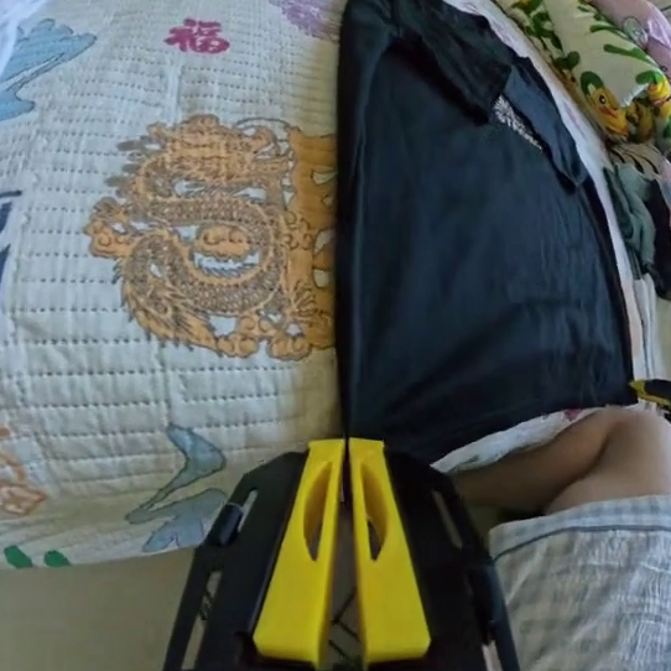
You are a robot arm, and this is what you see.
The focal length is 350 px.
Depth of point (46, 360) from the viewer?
about 11.1 centimetres
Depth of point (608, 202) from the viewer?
about 63.3 centimetres
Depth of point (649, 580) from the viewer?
about 15.0 centimetres
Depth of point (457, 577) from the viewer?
about 6.0 centimetres
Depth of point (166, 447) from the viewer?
about 13.9 centimetres
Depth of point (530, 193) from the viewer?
about 34.9 centimetres
